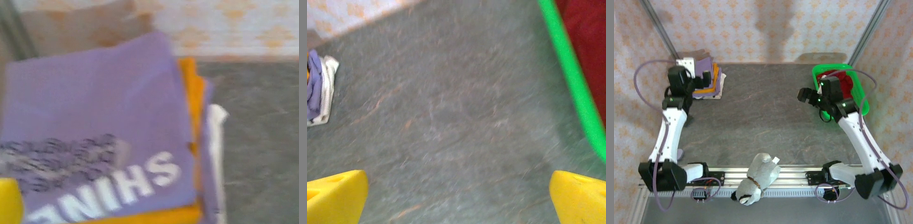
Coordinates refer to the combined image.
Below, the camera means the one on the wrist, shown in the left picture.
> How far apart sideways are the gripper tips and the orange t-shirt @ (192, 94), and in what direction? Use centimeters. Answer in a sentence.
I need to move sideways to line up with the orange t-shirt @ (192, 94), and the move is 1.8cm right.
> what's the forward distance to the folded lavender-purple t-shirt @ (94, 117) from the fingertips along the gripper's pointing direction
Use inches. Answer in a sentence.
The axial distance from the jaws to the folded lavender-purple t-shirt @ (94, 117) is 9.1in.
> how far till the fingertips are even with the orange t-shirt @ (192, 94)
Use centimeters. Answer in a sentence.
The fingertips would come level with the orange t-shirt @ (192, 94) after a forward move of 27.1cm.
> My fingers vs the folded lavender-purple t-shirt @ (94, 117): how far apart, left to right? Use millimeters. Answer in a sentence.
To be in line with the folded lavender-purple t-shirt @ (94, 117), the fingertips should slide 91mm left.
